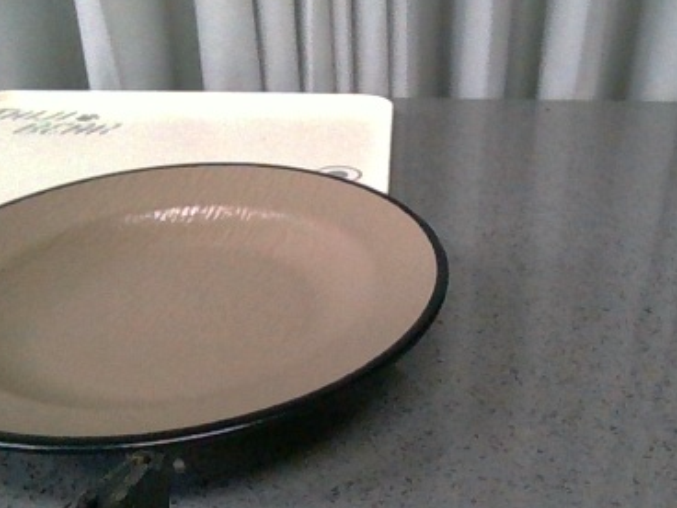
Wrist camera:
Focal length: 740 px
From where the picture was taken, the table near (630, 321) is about 34.8 centimetres away.
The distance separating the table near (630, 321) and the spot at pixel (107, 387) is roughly 24.0 centimetres.
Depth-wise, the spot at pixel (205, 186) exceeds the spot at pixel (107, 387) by 10.4 centimetres.
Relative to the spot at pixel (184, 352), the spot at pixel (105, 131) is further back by 33.5 centimetres.
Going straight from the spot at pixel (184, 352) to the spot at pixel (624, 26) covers 60.8 centimetres.
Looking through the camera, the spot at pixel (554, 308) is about 36.1 centimetres away.
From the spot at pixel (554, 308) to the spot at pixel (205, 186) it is 18.9 centimetres.
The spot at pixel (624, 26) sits 72.4 centimetres from the camera.
